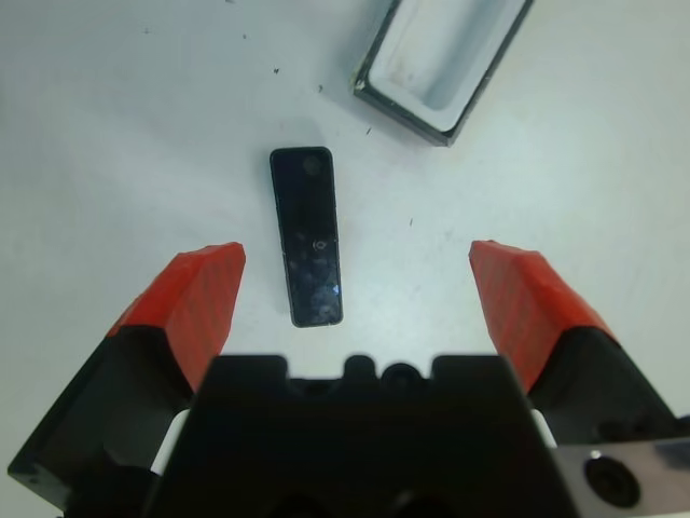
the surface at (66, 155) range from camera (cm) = 14.5
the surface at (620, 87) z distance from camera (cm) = 15.8
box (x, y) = (442, 64)
